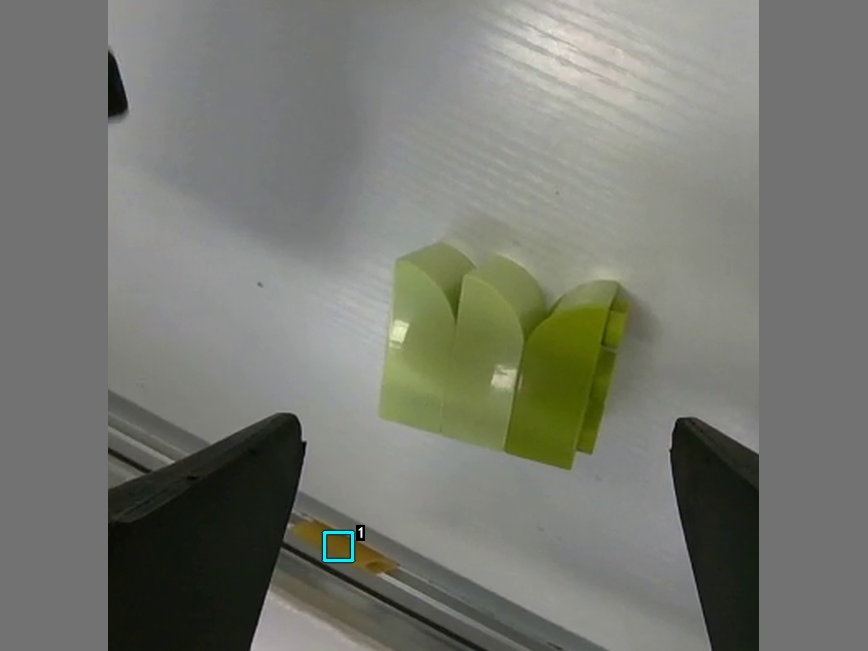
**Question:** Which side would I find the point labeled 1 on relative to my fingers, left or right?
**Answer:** left

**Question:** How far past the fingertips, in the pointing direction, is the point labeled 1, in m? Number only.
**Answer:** 0.021

